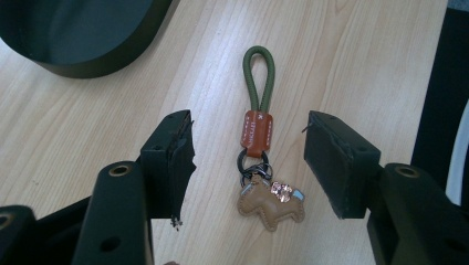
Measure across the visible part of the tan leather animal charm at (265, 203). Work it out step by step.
Actual span ~ 5.7 cm
Edges: (241, 194), (303, 218)
Span in pixels = sqrt((303 - 241)**2 + (218 - 194)**2) = 66 px
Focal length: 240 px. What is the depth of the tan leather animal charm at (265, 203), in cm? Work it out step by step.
Distance from the camera = focal length * actual span / span in pixels = 240 * 5.7 / 66 = 20.7 cm
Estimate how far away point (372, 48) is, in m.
0.234
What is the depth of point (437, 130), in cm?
23.5
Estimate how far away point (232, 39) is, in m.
0.240
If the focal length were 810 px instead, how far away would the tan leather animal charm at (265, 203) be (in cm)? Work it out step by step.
Distance from the camera = focal length * actual span / span in pixels = 810 * 5.7 / 66 = 70.0 cm
